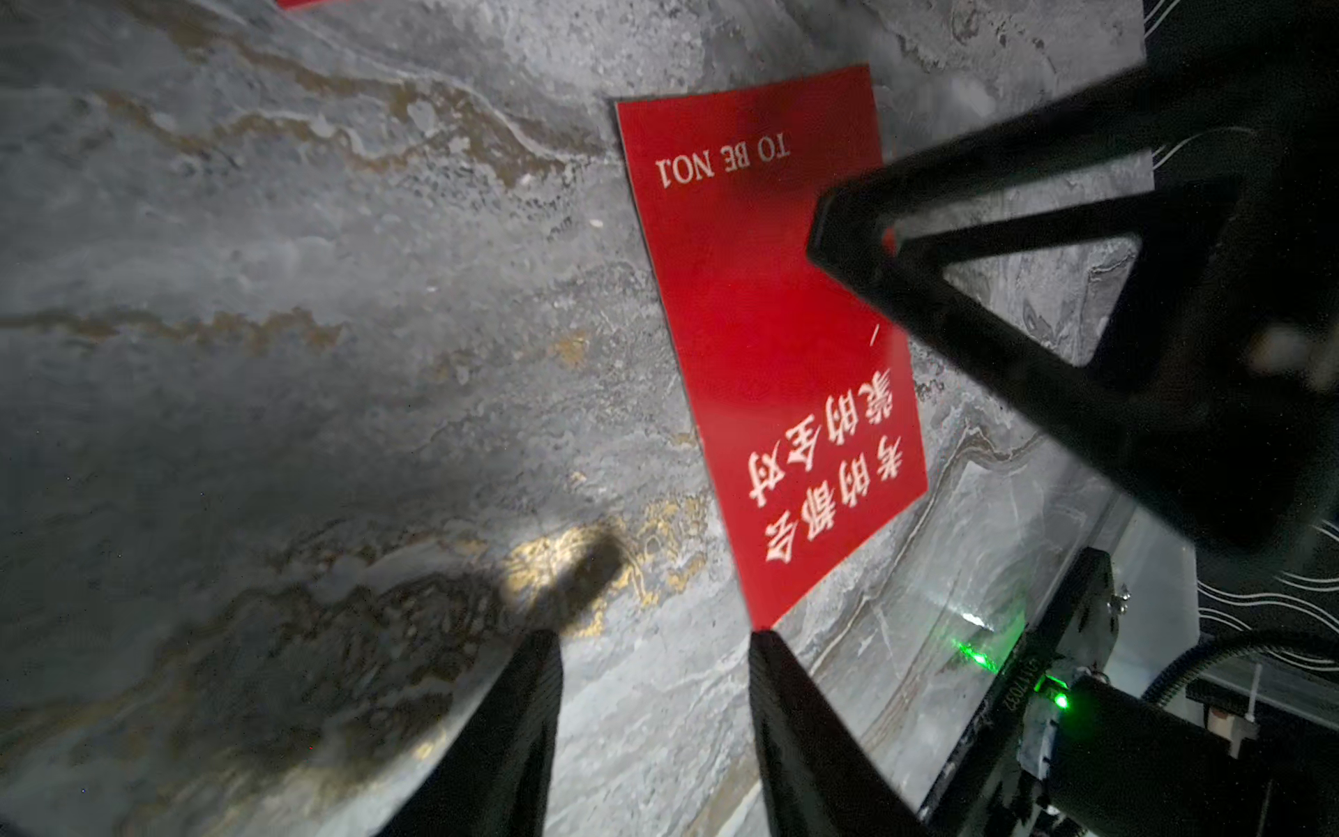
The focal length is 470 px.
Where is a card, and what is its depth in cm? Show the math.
Pixel: (792, 361)
Opposite edges: (743, 90), (825, 574)
Apparent size = √((825 - 743)² + (574 - 90)²) = 491 px
Physical size ≈ 14.4 cm
Distance from the camera = focal length · physical size / apparent size = 470 · 14.4 / 491 = 13.8 cm
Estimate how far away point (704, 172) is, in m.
0.123
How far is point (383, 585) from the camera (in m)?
0.092
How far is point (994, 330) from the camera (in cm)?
7.9
